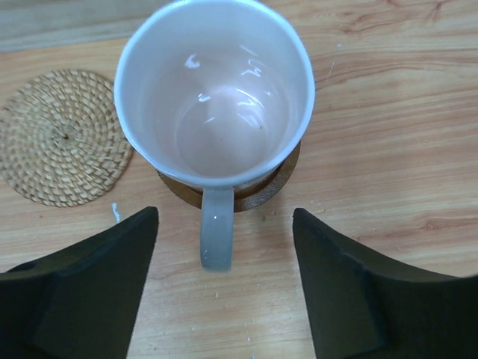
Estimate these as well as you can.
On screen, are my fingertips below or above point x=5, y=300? Above
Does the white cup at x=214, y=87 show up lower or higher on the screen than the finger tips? Higher
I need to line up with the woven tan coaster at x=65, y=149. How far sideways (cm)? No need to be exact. Left 12 centimeters
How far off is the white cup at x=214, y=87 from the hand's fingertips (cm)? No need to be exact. 9 centimeters
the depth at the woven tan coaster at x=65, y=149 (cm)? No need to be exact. 22 centimeters
